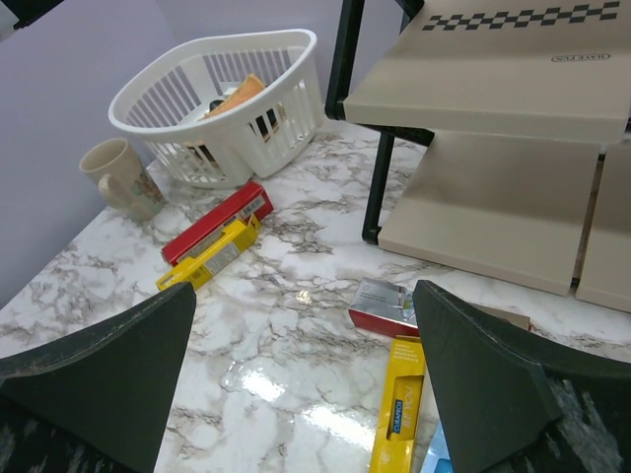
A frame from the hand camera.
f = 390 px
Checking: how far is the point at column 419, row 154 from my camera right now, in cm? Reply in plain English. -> The point at column 419, row 154 has a depth from the camera of 65.1 centimeters.
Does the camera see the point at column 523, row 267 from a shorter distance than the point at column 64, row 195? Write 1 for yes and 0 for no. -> 1
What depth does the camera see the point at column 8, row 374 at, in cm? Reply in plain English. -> In this image, the depth of the point at column 8, row 374 is roughly 6.5 centimeters.
